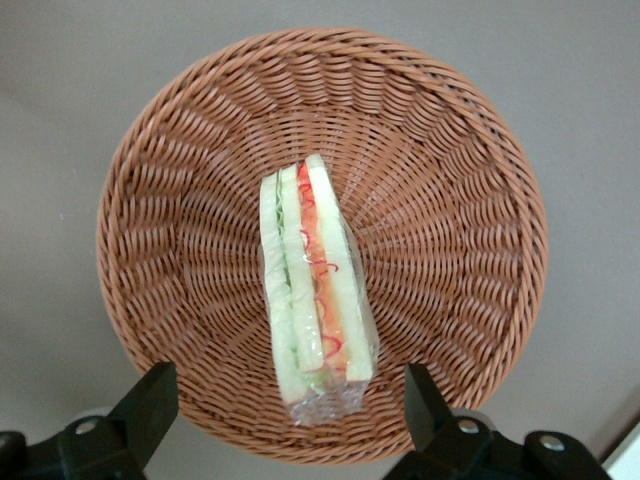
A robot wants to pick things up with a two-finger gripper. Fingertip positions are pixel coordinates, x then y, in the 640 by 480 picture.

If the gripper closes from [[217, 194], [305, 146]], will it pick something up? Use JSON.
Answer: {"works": false, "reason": "slips"}

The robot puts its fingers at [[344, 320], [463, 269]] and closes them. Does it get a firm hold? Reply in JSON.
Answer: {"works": false, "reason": "finger_hits_object"}

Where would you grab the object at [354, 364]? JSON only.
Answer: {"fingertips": [[254, 355], [390, 285]]}

